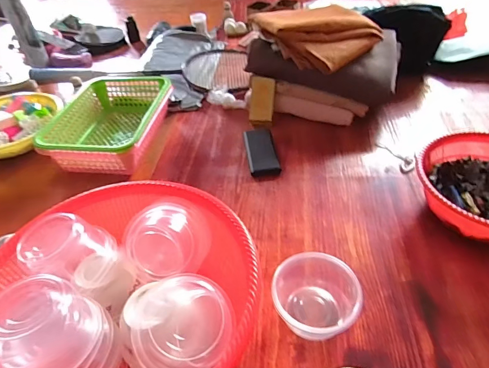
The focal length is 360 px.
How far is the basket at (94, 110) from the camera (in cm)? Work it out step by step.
Endpoints: (35, 144), (170, 81)
Actual size ~ 34.5 cm
Size in the image = sqrt((170 - 35)**2 + (144 - 81)**2) = 149 px
Depth = focal length * actual size / size in the image = 360 * 34.5 / 149 = 83.4 cm
